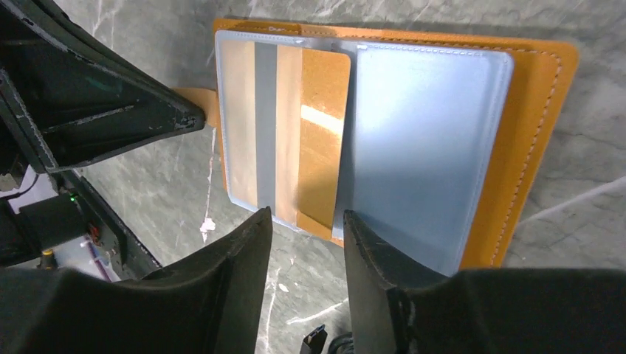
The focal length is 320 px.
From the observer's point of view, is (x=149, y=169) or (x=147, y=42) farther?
(x=149, y=169)

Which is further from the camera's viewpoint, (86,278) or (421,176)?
(421,176)

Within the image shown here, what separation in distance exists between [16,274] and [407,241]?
4.63 inches

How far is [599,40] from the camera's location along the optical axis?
8.6cm

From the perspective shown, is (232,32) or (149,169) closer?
(232,32)

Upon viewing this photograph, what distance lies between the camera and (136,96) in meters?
0.173

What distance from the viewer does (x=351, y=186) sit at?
0.449 ft

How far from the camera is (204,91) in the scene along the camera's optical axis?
0.198 m

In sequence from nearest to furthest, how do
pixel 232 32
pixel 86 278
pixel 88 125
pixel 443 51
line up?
pixel 86 278
pixel 443 51
pixel 232 32
pixel 88 125

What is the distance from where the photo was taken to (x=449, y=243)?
0.118 metres

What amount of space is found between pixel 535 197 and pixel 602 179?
0.060 ft

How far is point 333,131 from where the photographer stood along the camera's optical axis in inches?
5.14

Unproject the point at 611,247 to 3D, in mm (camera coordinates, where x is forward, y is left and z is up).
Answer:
(99, -92, -23)

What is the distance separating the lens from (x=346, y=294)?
18.2 centimetres

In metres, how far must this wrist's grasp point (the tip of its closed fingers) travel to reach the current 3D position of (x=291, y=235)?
0.050

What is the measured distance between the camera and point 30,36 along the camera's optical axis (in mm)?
135

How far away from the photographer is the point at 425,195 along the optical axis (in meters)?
0.116

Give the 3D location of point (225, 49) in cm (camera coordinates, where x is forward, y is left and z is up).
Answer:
(15.0, 4.4, 5.9)

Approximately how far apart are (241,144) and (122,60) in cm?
8.0

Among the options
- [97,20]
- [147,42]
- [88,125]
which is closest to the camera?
[88,125]

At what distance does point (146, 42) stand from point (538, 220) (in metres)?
0.251

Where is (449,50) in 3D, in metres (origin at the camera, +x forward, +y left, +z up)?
(0.096, -0.039, 0.038)

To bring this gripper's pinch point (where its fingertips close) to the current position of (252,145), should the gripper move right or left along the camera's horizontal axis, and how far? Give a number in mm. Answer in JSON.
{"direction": "left", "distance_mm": 28}

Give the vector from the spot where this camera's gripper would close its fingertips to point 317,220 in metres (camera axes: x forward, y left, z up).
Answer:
(0.004, -0.005, -0.003)

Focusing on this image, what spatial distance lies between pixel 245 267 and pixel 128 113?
0.430ft

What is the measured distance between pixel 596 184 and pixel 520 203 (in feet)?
0.069

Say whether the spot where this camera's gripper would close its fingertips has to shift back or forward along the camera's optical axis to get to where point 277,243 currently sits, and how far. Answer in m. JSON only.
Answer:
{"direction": "forward", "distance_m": 0.058}
